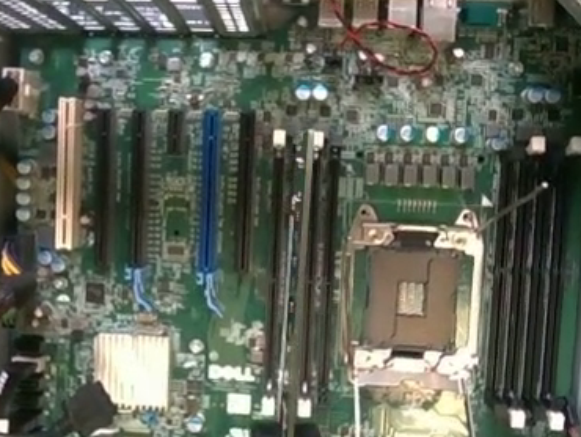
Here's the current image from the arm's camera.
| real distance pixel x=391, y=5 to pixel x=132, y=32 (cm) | 14.3 |
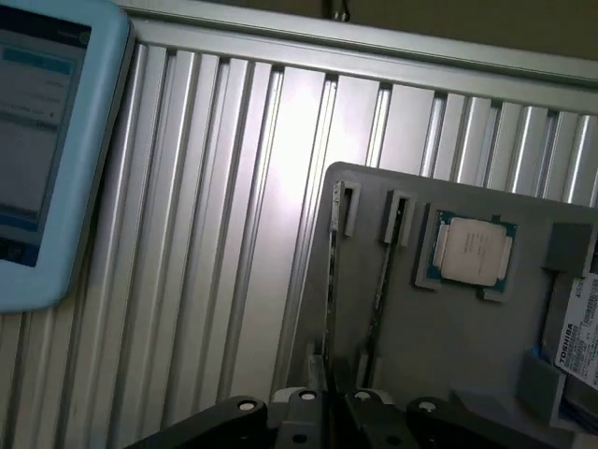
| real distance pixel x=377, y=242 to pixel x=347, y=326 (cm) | 6.4 |
